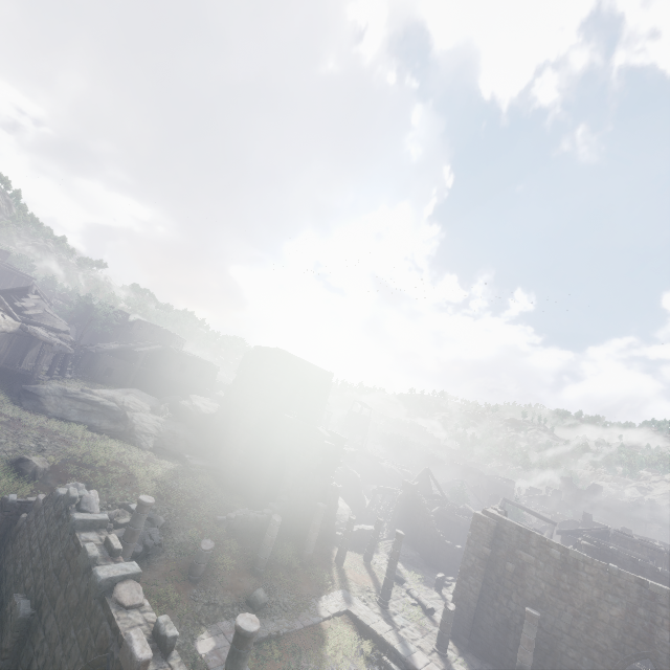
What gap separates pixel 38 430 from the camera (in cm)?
1834

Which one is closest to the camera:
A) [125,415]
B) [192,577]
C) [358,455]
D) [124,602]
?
[124,602]

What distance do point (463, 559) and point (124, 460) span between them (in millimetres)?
20725

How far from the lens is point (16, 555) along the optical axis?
997 centimetres

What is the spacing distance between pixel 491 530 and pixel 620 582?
5.62 metres

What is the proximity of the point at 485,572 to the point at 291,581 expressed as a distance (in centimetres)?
1074

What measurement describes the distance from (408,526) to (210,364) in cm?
2667

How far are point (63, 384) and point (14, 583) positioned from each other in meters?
20.4

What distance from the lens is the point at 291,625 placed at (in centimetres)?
1427

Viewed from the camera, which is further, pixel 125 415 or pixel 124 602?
pixel 125 415

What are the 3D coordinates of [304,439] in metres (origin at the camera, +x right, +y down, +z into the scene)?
(-2.06, 6.96, 22.39)

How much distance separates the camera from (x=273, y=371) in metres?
25.6

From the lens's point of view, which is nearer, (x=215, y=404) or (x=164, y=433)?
(x=164, y=433)

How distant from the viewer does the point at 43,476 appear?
1552cm

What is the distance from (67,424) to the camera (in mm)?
20891

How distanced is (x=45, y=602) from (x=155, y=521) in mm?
8978

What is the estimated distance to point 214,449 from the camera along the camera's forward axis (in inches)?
1082

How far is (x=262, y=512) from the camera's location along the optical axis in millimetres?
20141

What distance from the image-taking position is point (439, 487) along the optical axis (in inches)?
1668

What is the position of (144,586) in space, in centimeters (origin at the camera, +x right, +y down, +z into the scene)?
(-719, 953, 1268)

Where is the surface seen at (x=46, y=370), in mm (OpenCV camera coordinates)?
(-23878, 2903, 27734)

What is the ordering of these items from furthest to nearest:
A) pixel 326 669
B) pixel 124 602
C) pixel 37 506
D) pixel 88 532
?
pixel 326 669 → pixel 37 506 → pixel 88 532 → pixel 124 602

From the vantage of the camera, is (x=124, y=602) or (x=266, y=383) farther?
(x=266, y=383)
